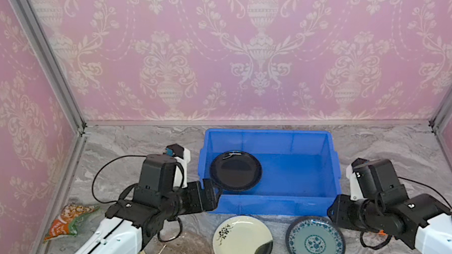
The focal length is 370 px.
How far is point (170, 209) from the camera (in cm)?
70.8
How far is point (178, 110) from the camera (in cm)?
124.1
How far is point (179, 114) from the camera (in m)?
1.250
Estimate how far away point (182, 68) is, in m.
1.107
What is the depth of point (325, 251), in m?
0.947
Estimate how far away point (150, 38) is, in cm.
103.5
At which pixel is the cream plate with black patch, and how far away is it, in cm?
(243, 242), 96.0 cm
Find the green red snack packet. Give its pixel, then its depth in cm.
(71, 218), 98.9 cm
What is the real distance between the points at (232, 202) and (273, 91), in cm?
38.7
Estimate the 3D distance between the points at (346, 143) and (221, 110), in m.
0.417
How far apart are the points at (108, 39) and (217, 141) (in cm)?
41.7
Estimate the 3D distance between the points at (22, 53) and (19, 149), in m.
0.250
